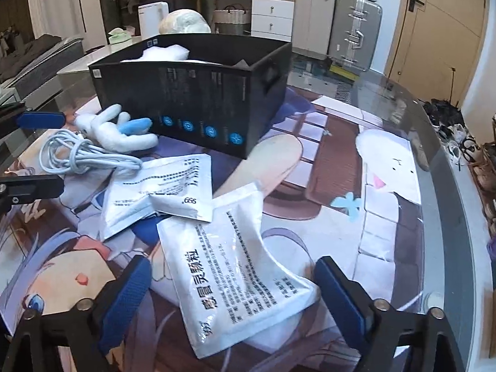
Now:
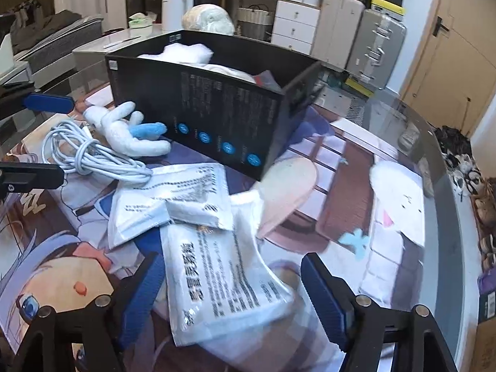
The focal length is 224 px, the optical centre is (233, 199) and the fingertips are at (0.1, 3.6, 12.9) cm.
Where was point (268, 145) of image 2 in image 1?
[247, 122]
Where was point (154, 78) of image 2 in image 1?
[136, 79]
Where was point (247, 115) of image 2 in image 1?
[222, 96]
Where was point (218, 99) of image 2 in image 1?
[195, 86]
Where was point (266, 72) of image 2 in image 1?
[241, 61]
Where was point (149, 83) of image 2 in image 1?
[132, 84]
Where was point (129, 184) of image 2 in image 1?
[119, 179]
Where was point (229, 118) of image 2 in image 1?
[208, 102]
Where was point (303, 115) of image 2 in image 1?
[282, 97]
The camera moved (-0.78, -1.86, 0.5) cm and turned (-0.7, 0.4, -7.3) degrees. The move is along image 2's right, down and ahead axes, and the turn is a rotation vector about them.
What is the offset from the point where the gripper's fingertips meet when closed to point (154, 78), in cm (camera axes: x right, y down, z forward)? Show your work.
Same point in image 1: (136, 79)
Lens distortion: too large to triangulate
Depth by eye ≈ 14.7 cm
Right of the camera ≈ -6.1 cm
Down from the camera ≈ -9.4 cm
Offset = (right, down, depth) − fingertips = (-6.1, -9.4, 14.7) − (0.1, 3.6, 12.9) = (-6.2, -13.0, 1.8) cm
Between the fingers? no
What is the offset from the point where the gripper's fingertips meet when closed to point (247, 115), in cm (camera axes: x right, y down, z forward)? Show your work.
Same point in image 1: (222, 96)
Lens distortion: too large to triangulate
Depth by eye ≈ 13.3 cm
Right of the camera ≈ 0.9 cm
Down from the camera ≈ -5.3 cm
Offset = (right, down, depth) − fingertips = (0.9, -5.3, 13.3) − (0.1, 3.6, 12.9) = (0.8, -8.9, 0.4) cm
Between the fingers? no
